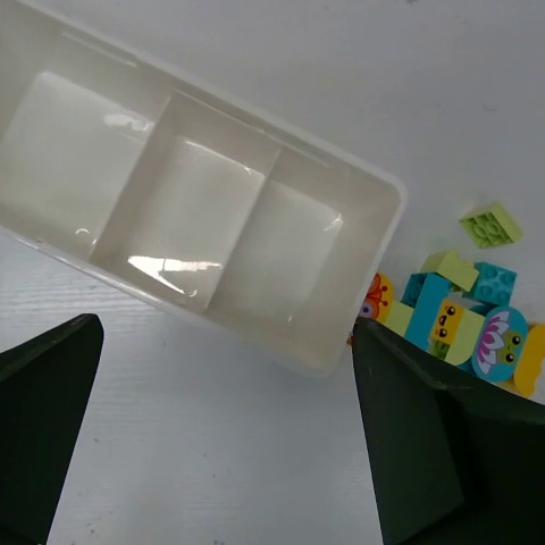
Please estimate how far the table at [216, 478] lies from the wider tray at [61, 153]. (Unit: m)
Straight line: 0.298 m.
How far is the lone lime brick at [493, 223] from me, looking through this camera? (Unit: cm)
Maybe 35.8 cm.
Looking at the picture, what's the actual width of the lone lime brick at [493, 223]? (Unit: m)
0.039 m, roughly.
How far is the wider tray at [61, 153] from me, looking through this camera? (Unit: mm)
369 mm, roughly.
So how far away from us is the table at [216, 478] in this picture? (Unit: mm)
The depth is 367 mm.
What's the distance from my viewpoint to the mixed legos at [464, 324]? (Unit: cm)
The camera is 35.4 cm from the mixed legos at [464, 324].
